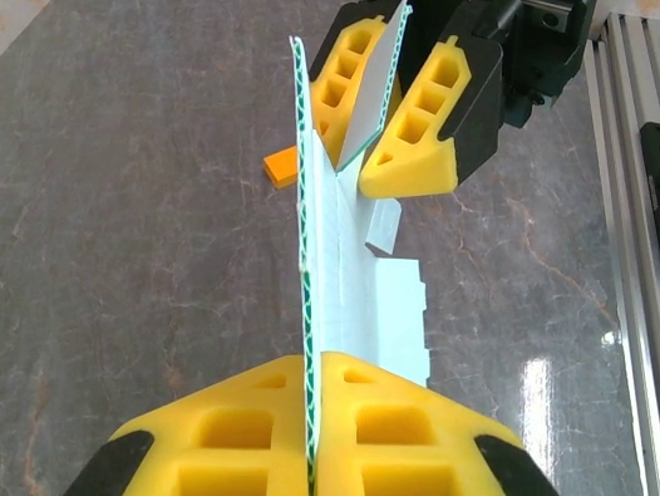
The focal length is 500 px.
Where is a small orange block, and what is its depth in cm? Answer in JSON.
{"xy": [281, 163], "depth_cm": 49.4}
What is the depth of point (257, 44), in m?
0.62
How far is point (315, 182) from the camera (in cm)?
10.9
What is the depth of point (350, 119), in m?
0.19
